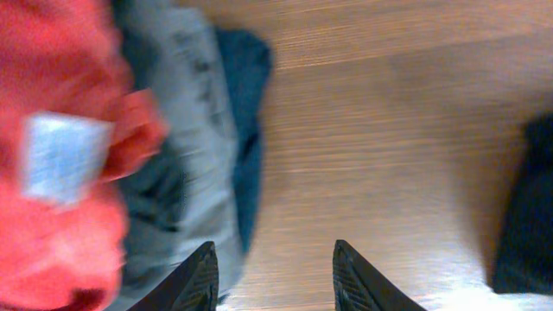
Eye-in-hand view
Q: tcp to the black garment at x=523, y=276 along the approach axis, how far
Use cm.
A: 11.7 centimetres
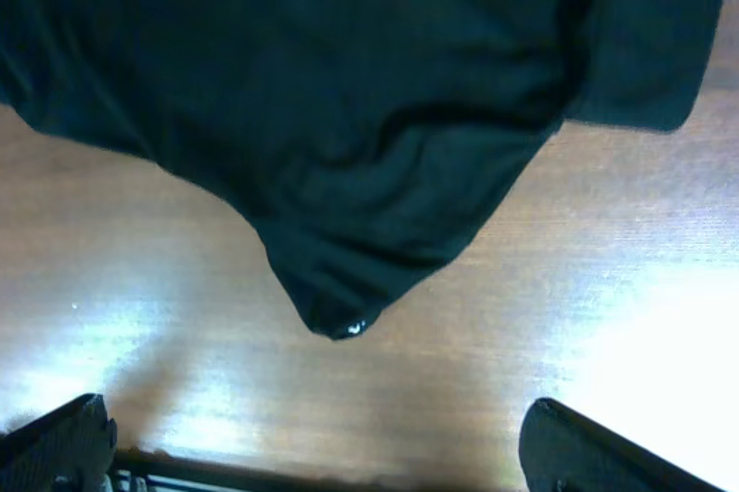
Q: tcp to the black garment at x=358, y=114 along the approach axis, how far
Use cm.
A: 27.7 centimetres
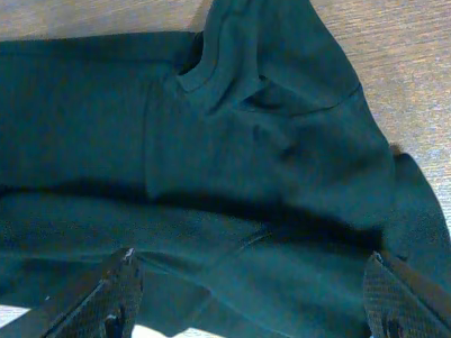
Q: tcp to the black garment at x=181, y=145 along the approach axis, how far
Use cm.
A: 23.8 centimetres
